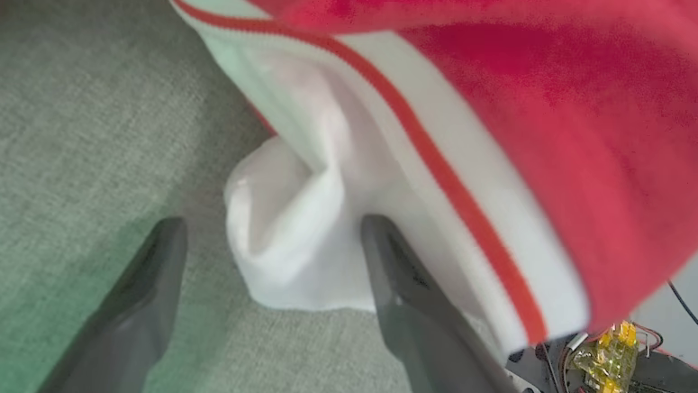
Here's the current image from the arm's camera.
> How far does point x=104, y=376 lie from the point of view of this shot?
About 6.4 centimetres.
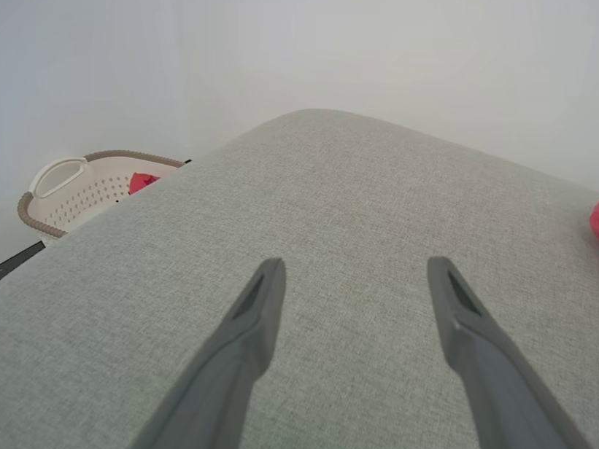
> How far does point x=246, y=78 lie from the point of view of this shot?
About 73.0 centimetres.
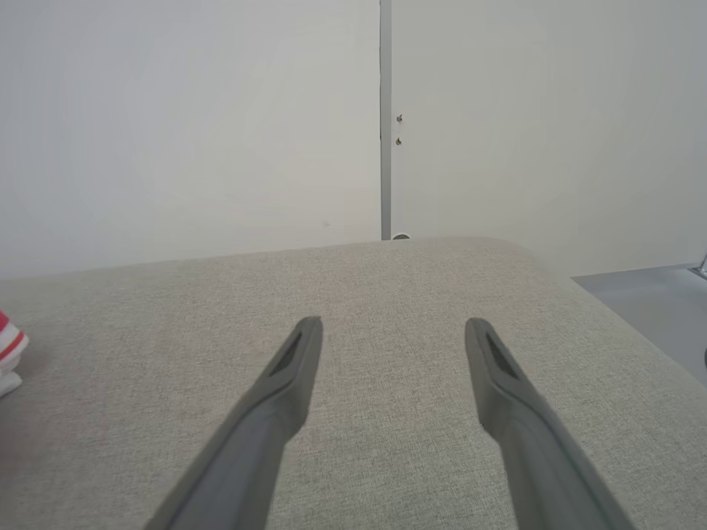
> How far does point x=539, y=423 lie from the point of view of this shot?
About 6.9 centimetres.
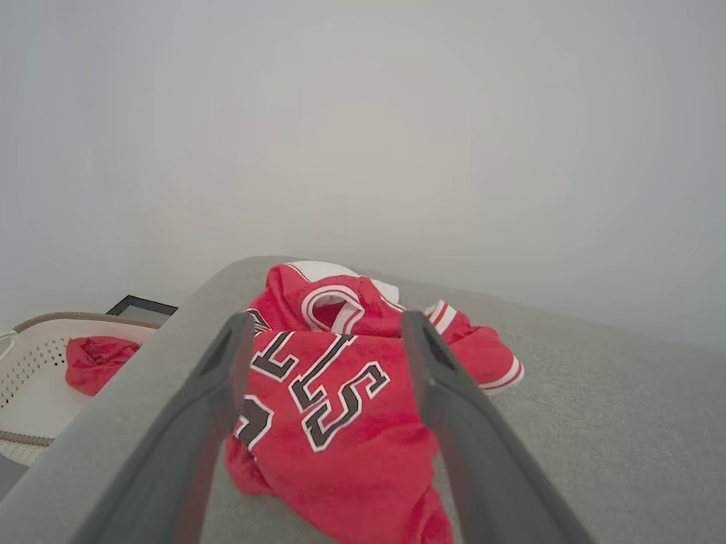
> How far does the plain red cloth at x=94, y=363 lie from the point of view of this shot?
About 56.0 centimetres.
